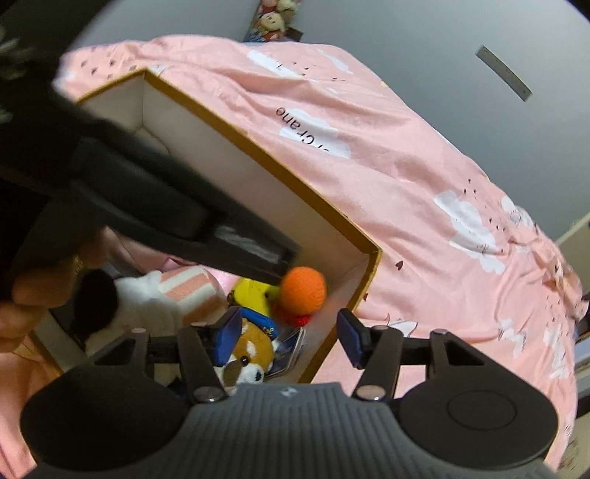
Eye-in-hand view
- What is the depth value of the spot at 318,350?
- around 0.161 metres
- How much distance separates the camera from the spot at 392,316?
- around 0.309 metres
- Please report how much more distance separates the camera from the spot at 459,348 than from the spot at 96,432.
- around 0.035 metres
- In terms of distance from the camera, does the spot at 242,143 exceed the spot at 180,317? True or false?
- true
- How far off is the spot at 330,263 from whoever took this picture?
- around 0.242 metres
